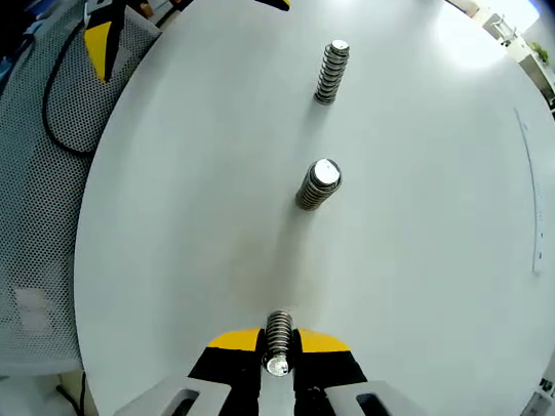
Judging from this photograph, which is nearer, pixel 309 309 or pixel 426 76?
pixel 309 309

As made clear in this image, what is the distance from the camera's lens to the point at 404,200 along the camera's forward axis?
14.4 centimetres

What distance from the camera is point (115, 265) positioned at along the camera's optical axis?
0.136 metres

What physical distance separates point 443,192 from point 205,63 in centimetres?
24.2

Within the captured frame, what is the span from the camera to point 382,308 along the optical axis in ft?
0.433

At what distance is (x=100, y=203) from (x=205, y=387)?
17.5 cm

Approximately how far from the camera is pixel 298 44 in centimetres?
16.8

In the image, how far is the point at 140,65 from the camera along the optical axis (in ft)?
0.552

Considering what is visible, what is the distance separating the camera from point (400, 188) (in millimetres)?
146

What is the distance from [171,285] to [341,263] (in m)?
0.119

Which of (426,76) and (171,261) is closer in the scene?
(171,261)

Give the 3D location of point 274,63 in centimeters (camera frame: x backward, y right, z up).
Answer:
(-16.3, -0.2, 13.1)

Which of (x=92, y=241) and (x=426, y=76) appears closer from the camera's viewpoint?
(x=92, y=241)

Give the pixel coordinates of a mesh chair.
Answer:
(28, 221)

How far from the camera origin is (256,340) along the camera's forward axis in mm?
83

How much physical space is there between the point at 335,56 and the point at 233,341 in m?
0.161

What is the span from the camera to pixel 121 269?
0.135 metres

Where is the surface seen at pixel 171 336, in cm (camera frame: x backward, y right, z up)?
(-12.8, -8.0, -9.5)
